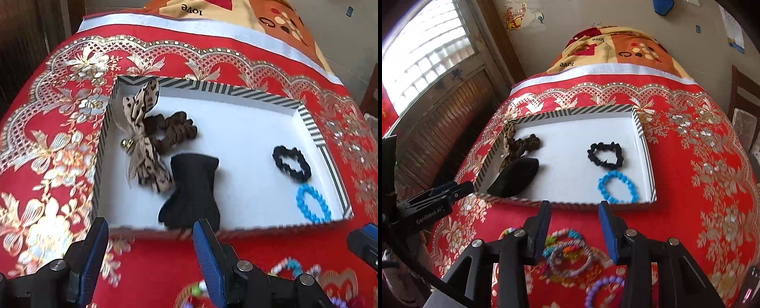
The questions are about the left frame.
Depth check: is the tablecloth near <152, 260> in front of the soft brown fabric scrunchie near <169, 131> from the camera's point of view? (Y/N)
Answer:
Y
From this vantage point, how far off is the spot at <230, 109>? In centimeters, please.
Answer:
35.2 centimeters, roughly.
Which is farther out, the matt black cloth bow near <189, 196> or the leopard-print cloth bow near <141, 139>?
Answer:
The leopard-print cloth bow.
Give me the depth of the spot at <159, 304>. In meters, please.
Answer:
That's 0.167 meters.
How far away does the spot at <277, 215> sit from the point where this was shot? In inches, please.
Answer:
It's about 9.9 inches away.
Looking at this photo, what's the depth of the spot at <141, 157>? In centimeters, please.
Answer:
It's roughly 24.1 centimeters from the lens.
